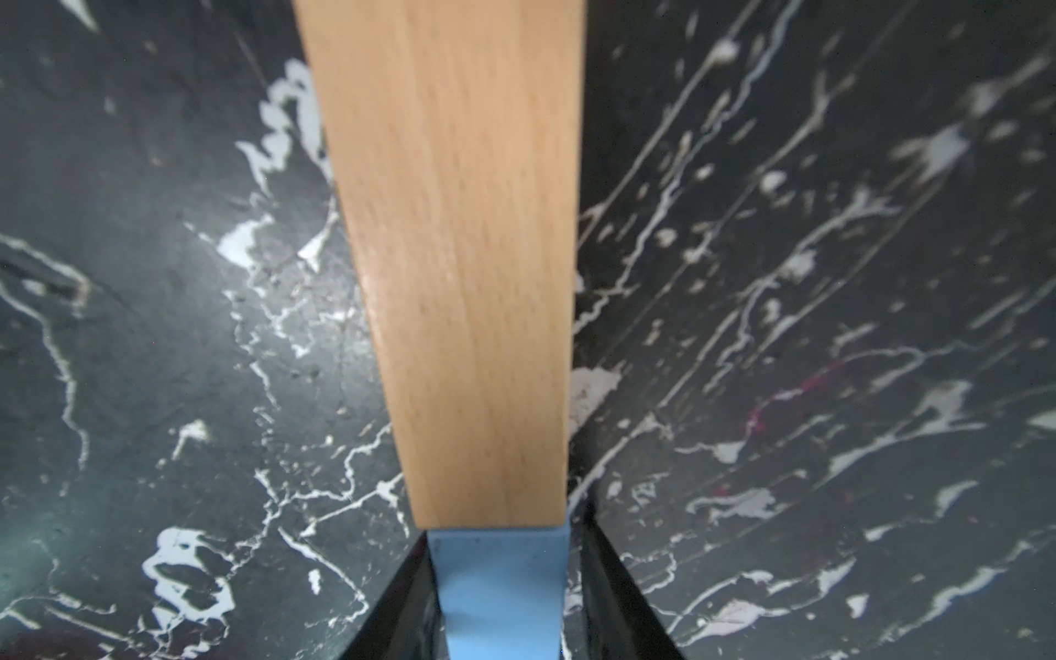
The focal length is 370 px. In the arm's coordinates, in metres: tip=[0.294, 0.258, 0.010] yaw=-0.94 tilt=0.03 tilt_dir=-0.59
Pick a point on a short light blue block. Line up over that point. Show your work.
Short light blue block: pixel (500, 569)
Spot straight below the gripper: (515, 545)
Gap right in the picture ≈ -0.003 m
Gap up in the picture ≈ 0.012 m, ignoring height (the point only appears below the landing spot because of the viewpoint)
Picture right, in the arm's axes = (cos(yaw), sin(yaw)) = (cos(-0.94), sin(-0.94)) = (0.590, -0.808)
Picture up, in the arm's axes = (-sin(yaw), cos(yaw)) = (0.808, 0.590)
Move = gap right × picture right + gap up × picture up = -0.003 × (0.590, -0.808) + 0.012 × (0.808, 0.590) = (0.008, 0.010) m
Goal = tip + move = (0.294, 0.258) + (0.008, 0.010) = (0.302, 0.268) m
Length of the move = √(0.008² + 0.010²) = 0.013 m
Already lined up (within 0.02 m)? 0.013 < 0.02, so yes
